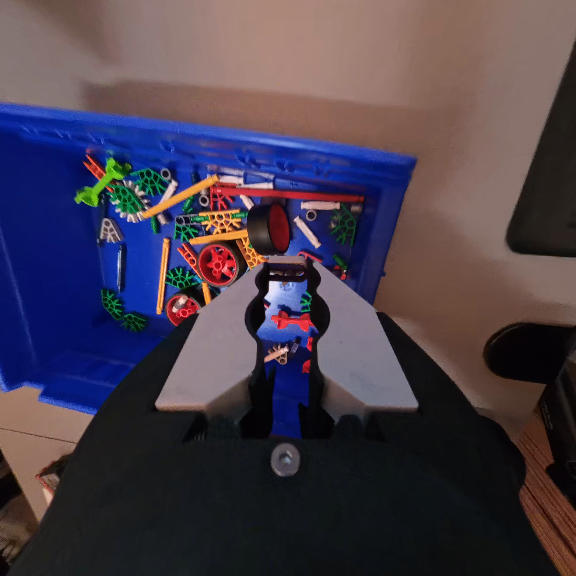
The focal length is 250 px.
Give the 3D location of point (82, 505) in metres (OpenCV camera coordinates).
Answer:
(-0.039, 0.041, 0.046)

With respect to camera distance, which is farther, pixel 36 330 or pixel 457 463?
pixel 36 330

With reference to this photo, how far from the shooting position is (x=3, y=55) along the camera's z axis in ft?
0.708

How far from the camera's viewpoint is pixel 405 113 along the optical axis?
188 mm

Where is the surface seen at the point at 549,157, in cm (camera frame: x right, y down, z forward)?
(18.7, -9.3, 17.7)

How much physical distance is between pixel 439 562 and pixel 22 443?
64.3 centimetres

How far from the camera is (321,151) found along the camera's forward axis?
0.115m

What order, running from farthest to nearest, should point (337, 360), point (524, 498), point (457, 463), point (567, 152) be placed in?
1. point (524, 498)
2. point (567, 152)
3. point (337, 360)
4. point (457, 463)

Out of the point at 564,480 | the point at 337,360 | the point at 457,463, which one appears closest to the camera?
the point at 457,463

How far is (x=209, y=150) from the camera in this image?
14.6 centimetres

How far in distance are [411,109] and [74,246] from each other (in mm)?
320

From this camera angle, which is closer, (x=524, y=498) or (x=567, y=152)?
(x=567, y=152)

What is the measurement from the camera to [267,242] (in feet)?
0.623

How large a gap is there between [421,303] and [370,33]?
216 millimetres

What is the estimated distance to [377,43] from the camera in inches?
6.98

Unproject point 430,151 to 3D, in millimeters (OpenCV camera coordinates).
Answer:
(111, -107, 194)

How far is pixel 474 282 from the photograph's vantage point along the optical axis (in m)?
0.221

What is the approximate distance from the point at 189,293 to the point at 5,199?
0.483 feet

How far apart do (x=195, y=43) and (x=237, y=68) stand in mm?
37

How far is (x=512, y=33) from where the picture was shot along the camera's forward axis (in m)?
0.165

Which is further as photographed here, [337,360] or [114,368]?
[114,368]

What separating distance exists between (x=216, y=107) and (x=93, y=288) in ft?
0.728

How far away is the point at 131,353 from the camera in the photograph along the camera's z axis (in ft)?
0.845
